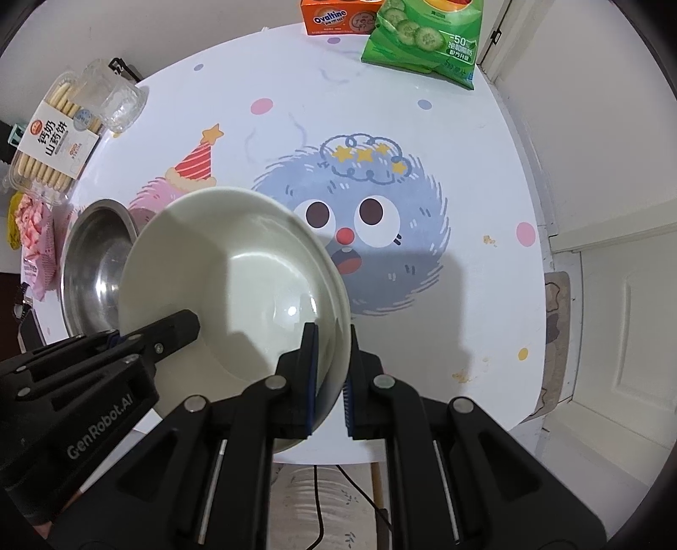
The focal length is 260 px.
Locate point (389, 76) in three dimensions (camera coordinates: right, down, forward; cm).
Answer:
(6.6, -20.4, 22.1)

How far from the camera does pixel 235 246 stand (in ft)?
0.455

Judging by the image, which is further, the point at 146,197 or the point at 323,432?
the point at 146,197

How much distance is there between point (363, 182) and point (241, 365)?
0.172 metres

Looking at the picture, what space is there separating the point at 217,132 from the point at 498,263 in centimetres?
30.8

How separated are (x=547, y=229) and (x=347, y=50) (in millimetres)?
1101

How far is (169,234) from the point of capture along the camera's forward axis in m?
0.108

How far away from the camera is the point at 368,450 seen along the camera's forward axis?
0.197 meters

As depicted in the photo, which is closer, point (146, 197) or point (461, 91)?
point (461, 91)

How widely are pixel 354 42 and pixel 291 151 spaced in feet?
0.580

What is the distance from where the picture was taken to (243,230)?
128 millimetres

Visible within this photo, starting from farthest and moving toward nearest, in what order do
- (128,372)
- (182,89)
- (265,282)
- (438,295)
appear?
(182,89)
(438,295)
(265,282)
(128,372)

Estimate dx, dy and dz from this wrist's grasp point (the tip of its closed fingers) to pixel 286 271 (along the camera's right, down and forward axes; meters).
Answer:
(-0.024, -0.033, 0.011)

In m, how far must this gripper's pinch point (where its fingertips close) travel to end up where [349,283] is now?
0.085

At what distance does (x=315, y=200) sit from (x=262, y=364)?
0.459 feet

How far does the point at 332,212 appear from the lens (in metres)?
0.216

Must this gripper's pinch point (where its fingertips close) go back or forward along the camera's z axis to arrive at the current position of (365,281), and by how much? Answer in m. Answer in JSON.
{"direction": "forward", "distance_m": 0.079}

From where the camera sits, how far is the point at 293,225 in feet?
0.338

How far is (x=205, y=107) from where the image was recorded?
0.241 meters

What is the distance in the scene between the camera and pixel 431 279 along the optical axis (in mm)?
204

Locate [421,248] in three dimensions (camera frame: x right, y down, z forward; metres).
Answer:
(0.077, -0.014, 0.206)

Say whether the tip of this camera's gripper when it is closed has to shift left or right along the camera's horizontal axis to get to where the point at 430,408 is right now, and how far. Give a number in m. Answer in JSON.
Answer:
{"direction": "right", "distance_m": 0.030}

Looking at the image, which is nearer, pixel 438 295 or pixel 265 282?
pixel 265 282

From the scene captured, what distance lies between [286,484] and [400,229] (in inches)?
15.32

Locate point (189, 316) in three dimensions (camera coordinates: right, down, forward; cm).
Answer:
(-7.8, 2.9, 12.9)

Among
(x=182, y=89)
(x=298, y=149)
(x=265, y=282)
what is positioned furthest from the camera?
(x=182, y=89)

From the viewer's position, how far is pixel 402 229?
209mm
